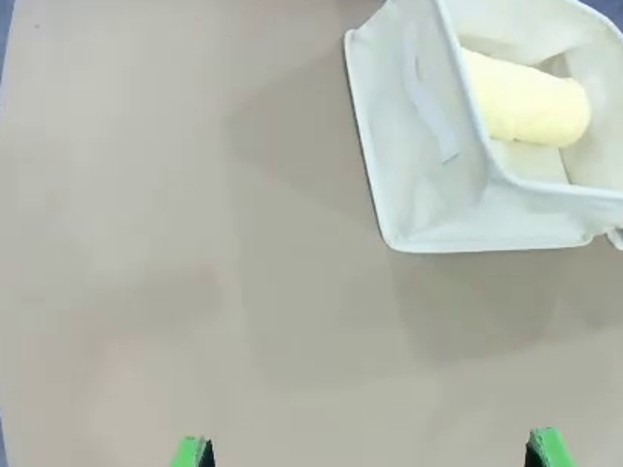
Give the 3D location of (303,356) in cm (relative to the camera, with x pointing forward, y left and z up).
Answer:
(38.4, 0.7, -8.6)

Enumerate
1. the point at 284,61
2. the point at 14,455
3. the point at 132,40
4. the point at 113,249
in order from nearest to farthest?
1. the point at 14,455
2. the point at 113,249
3. the point at 132,40
4. the point at 284,61

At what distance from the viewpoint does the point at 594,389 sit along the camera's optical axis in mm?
496

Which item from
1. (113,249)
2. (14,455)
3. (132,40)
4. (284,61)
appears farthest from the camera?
(284,61)

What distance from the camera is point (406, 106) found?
431 mm

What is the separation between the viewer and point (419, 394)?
412 mm

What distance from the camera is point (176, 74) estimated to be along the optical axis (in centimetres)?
41.6

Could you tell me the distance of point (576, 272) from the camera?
1.757ft

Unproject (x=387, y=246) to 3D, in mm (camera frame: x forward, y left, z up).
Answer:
(447, -61, -10)

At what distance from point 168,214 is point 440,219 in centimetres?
19.6

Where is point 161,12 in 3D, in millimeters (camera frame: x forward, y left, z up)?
(428, 127, 185)

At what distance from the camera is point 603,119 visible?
53.6 centimetres

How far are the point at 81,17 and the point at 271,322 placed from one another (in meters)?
0.283

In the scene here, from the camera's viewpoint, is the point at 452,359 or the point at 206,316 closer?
the point at 206,316

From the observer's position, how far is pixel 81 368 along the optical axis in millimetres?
317

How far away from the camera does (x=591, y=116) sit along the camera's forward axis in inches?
21.60

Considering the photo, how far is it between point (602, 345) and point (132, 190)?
1.570 feet

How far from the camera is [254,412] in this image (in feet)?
1.161

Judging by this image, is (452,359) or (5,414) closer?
(5,414)

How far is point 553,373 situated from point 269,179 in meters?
0.317

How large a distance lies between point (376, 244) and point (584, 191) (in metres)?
0.168

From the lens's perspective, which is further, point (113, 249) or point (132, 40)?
point (132, 40)

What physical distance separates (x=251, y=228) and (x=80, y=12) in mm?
225
